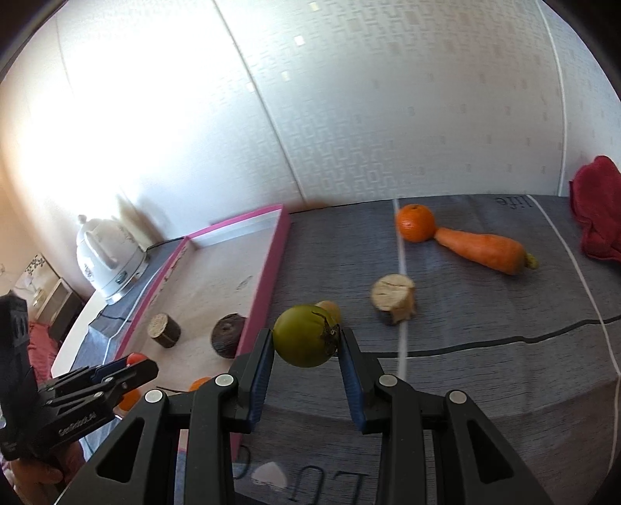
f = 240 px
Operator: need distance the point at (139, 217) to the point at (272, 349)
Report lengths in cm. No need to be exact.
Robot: Around 52 cm.
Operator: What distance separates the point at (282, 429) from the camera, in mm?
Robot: Around 136 mm.
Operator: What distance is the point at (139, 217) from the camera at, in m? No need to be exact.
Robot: Around 0.44 m.
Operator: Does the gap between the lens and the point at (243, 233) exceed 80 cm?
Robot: Nope.
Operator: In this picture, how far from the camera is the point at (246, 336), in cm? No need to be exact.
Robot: Around 17 cm.
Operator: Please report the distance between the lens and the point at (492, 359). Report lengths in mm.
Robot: Around 113 mm.
